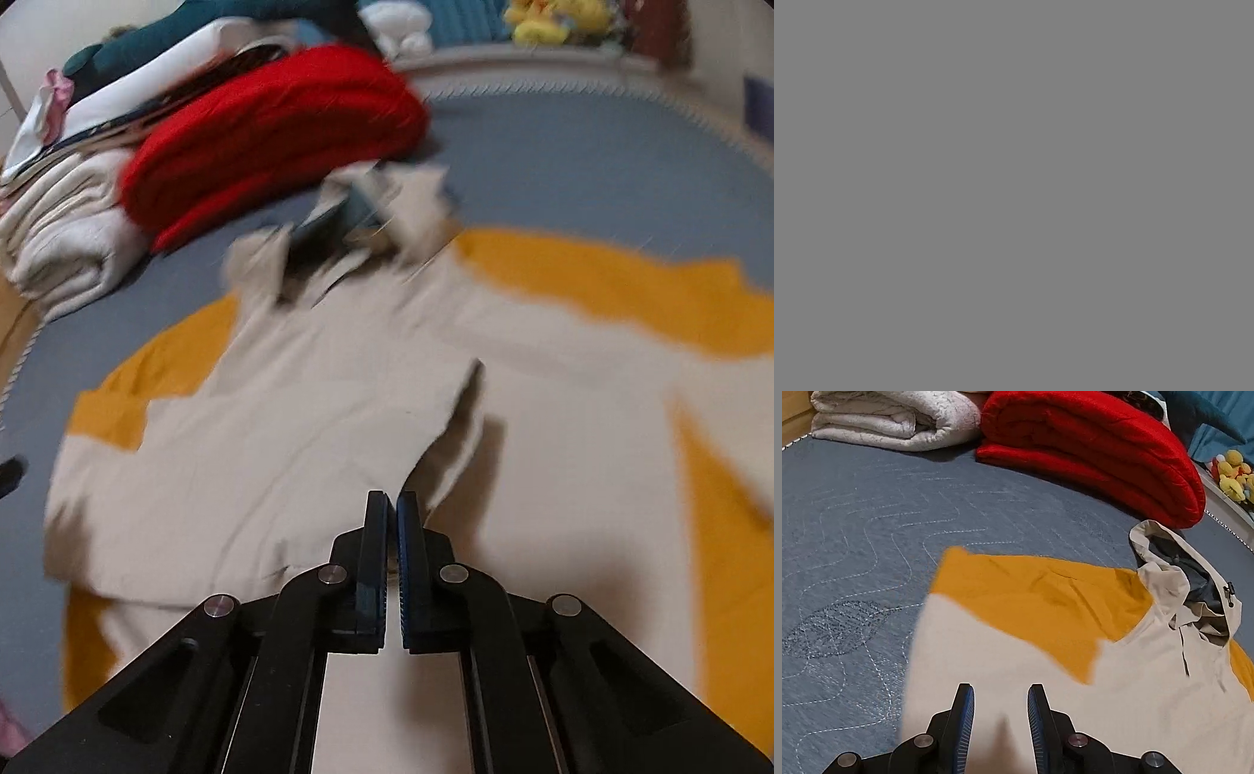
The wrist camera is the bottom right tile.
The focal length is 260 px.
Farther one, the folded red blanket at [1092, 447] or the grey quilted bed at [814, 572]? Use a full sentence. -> Of the folded red blanket at [1092, 447] and the grey quilted bed at [814, 572], the one sitting further away is the folded red blanket.
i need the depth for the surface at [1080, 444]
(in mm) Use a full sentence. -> The camera sees the surface at [1080, 444] at a depth of 487 mm.
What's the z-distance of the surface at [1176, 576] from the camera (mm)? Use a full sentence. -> The surface at [1176, 576] has a depth from the camera of 303 mm.
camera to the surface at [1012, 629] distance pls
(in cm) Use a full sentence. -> The distance between the lens and the surface at [1012, 629] is 25.4 cm.
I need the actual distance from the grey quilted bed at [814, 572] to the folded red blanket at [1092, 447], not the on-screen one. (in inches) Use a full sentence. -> distance from the grey quilted bed at [814, 572] to the folded red blanket at [1092, 447] is roughly 21.3 in
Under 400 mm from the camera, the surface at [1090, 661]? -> yes
